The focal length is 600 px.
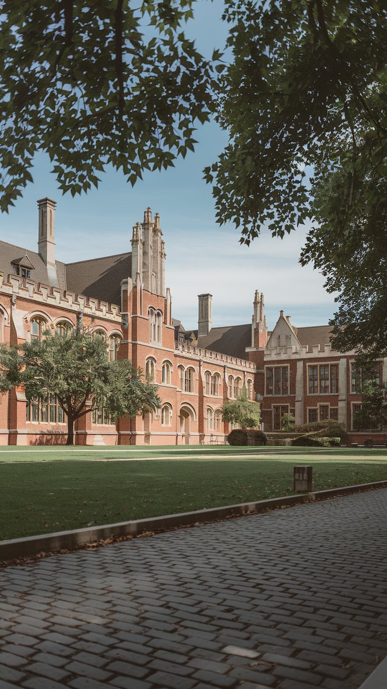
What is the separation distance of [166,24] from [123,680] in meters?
6.63

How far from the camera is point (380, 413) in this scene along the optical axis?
4962 cm

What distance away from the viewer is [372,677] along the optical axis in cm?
303

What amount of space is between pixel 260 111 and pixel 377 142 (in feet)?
6.24

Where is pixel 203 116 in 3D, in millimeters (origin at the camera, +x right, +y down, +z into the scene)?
(123, -2893, 7672)

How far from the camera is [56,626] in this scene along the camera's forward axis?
155 inches

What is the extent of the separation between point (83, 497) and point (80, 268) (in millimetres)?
44443

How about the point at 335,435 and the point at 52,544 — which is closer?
the point at 52,544

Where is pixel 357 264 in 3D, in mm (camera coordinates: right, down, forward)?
(4816, -2350, 17719)

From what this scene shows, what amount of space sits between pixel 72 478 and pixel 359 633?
975cm

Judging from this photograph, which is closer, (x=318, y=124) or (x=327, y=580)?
(x=327, y=580)

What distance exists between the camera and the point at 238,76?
8.41 meters

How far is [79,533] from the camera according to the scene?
6.58m

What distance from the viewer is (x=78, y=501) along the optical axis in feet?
29.8

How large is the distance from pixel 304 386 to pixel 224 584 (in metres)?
60.7

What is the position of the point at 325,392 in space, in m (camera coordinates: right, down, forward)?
(13.82, 4.99, 63.41)

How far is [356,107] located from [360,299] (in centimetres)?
1529

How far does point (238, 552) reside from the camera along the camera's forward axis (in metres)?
6.51

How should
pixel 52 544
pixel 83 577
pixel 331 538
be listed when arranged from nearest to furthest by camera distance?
pixel 83 577, pixel 52 544, pixel 331 538

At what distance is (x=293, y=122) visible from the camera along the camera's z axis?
29.7 ft

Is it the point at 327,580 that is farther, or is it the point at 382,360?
the point at 382,360

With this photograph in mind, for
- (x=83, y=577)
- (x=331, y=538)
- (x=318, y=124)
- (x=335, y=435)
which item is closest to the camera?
(x=83, y=577)

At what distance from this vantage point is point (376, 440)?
5612 centimetres
